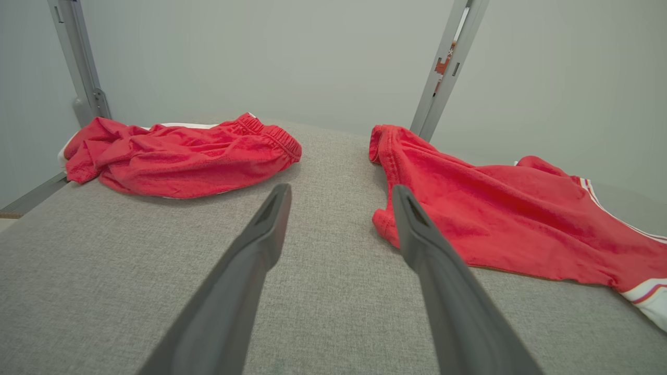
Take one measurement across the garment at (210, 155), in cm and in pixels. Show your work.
True span ≈ 26.1 cm
Edge pixels: (67, 160), (300, 153)
Span in pixels = √((300 - 67)² + (160 - 153)²) = 233 px
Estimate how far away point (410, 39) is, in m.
0.65
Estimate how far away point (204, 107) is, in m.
0.78
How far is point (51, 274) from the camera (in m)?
0.18
